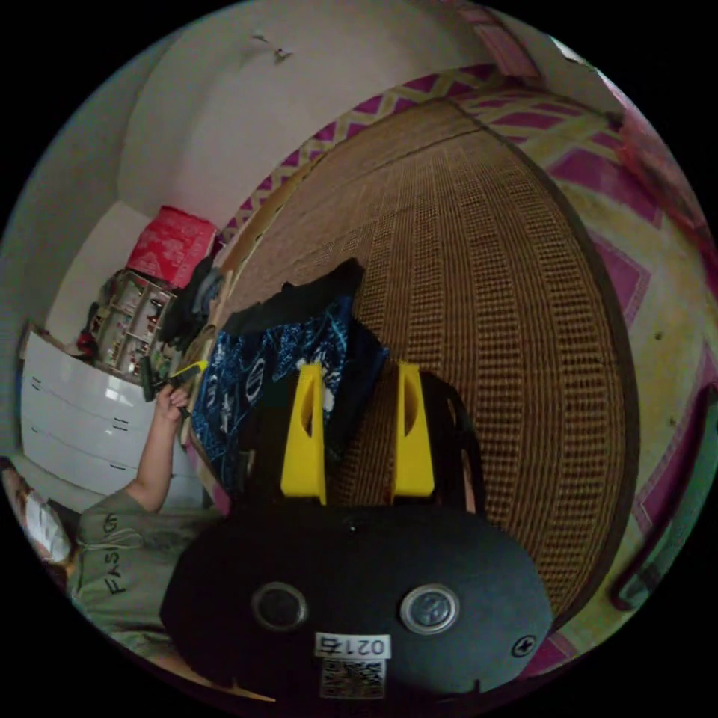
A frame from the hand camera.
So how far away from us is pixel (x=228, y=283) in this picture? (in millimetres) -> It's roughly 844 millimetres from the lens.
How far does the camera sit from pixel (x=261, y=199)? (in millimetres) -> Roughly 1928 millimetres.
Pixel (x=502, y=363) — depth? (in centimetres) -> Roughly 16.1 centimetres.
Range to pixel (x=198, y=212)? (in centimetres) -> Around 206.7 centimetres.
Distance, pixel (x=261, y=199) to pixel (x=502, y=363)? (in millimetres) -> I get 2985 millimetres.
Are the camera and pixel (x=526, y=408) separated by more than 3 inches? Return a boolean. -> True
